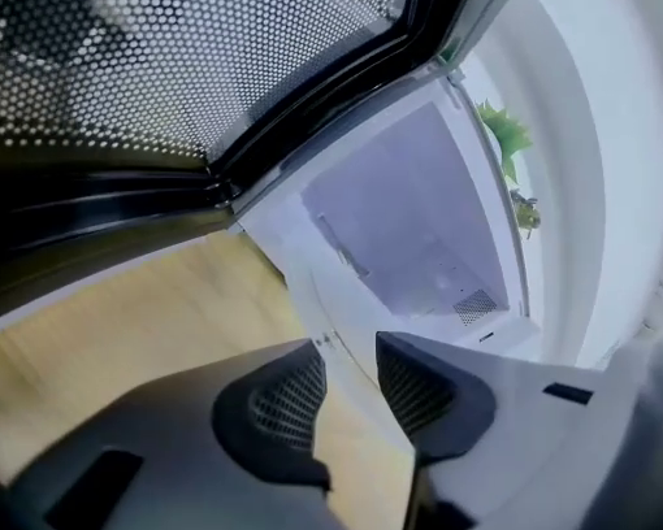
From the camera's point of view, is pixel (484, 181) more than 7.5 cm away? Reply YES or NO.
YES
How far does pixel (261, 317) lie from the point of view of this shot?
It's 18.0 cm away.
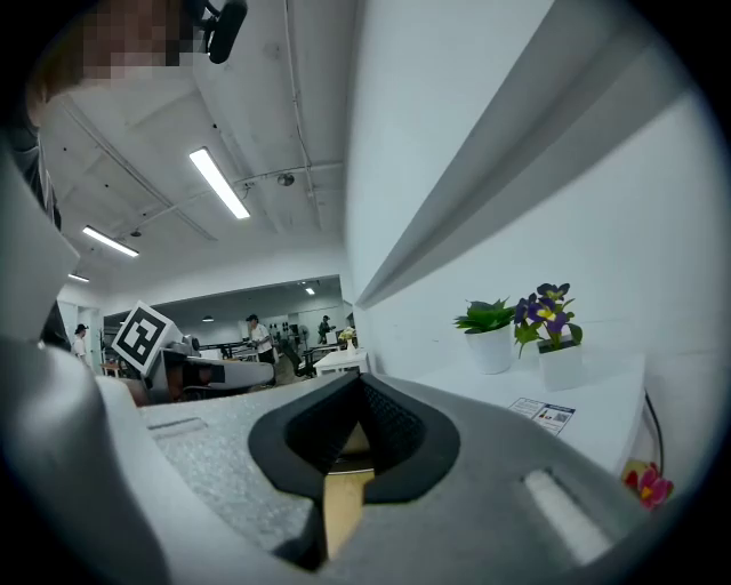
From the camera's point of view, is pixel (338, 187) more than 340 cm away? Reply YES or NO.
NO
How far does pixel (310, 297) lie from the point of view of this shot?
It's 427.8 cm away.
